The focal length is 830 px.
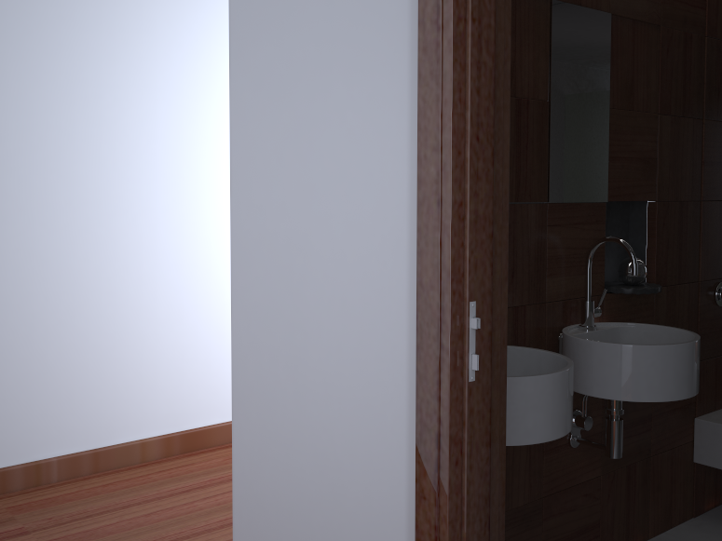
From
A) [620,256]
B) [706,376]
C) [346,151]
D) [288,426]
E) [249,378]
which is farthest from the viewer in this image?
[706,376]

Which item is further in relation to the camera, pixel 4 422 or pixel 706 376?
pixel 4 422

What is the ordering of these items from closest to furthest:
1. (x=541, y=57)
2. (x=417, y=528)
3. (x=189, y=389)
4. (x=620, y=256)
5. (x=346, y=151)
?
(x=417, y=528), (x=346, y=151), (x=541, y=57), (x=620, y=256), (x=189, y=389)

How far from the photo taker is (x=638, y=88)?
2.86 metres

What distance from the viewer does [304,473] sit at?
6.03ft

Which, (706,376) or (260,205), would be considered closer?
(260,205)

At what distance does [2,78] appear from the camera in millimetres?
3497

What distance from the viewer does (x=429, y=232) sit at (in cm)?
140

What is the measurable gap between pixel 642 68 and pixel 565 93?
1.51 ft

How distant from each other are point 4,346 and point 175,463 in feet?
3.16

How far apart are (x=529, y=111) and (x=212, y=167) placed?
6.78 feet

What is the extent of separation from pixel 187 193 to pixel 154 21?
823 mm

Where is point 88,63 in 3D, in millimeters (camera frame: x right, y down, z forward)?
(-1218, -928, 3717)

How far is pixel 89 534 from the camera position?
10.5 ft

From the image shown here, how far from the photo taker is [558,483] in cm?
273

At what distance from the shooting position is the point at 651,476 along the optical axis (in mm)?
3085

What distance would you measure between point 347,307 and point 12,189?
242cm

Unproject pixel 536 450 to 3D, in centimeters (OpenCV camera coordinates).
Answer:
(56, 57, 264)

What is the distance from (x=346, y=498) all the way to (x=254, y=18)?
108 cm

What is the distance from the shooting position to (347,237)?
5.46 feet

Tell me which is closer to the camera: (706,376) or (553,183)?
(553,183)

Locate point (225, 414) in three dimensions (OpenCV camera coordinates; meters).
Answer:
(-0.69, 0.74, 4.30)

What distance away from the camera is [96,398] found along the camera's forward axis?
3870 mm
